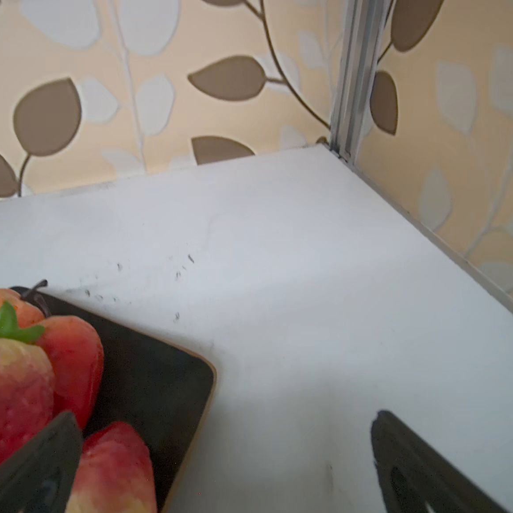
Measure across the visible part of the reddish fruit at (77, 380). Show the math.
Physical span ~ 5.9 cm
Edge pixels: (61, 316), (88, 419)
Span in the image = sqrt((88 - 61)**2 + (419 - 316)**2) = 106 px
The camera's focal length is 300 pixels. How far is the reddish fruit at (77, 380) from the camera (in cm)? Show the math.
Distance from the camera = focal length * physical span / span in the image = 300 * 5.9 / 106 = 16.7 cm
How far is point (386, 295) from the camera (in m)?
0.237
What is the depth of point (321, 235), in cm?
30.1
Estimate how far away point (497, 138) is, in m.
0.274
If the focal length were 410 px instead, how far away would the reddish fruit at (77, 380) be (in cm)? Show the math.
Distance from the camera = focal length * physical span / span in the image = 410 * 5.9 / 106 = 22.8 cm
